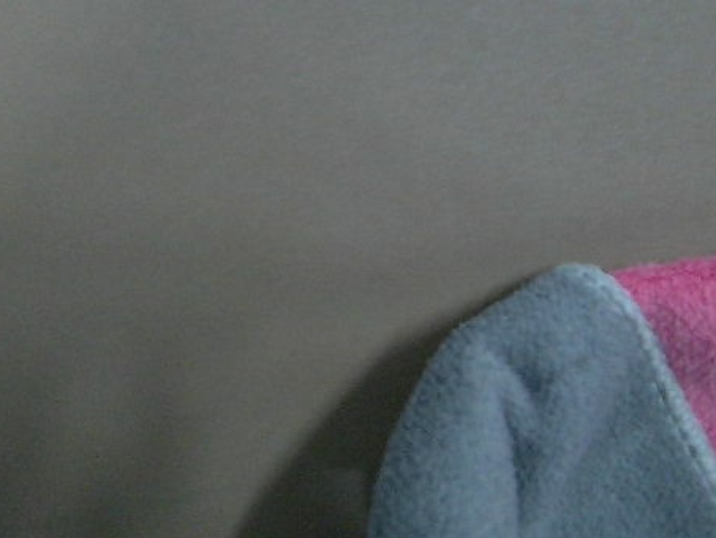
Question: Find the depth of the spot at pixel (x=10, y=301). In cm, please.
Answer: roughly 16 cm

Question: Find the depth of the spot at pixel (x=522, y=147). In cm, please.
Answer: roughly 15 cm

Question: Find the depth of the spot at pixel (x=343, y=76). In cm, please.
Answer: roughly 15 cm

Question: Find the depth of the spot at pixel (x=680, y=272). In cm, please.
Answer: roughly 15 cm

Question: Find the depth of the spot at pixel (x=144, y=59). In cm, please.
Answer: roughly 15 cm

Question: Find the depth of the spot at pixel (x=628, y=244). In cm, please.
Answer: roughly 16 cm

